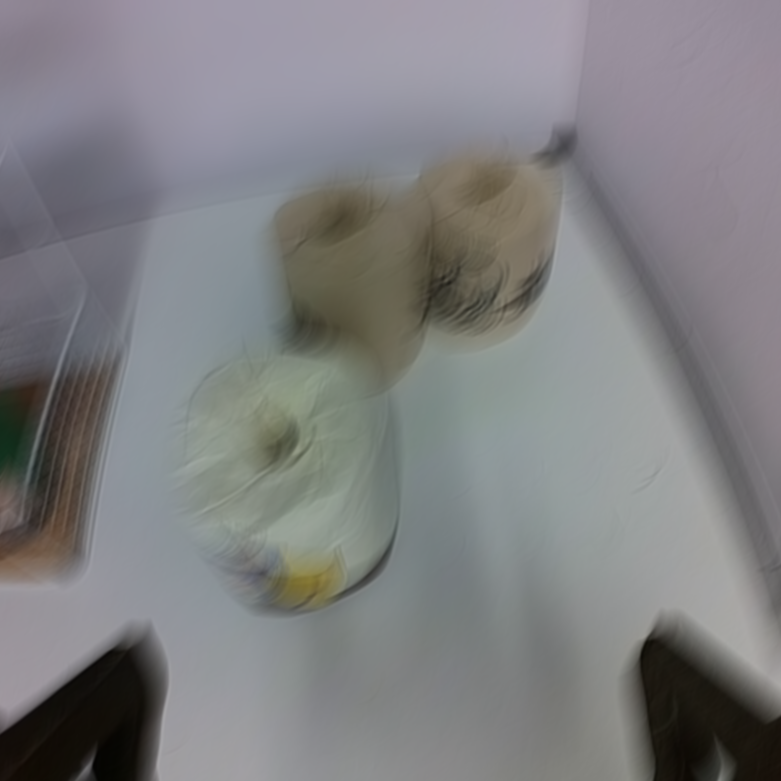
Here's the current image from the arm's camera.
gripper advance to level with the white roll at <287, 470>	0.151m.
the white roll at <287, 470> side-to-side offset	0.048m to the left.
